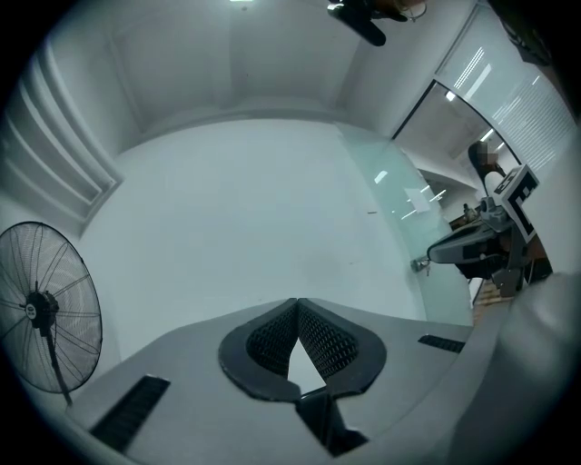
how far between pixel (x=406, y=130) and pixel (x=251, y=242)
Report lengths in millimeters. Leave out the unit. 2406
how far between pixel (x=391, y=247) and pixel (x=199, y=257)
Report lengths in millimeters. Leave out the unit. 1078
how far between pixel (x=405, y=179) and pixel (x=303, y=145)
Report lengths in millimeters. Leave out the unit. 970
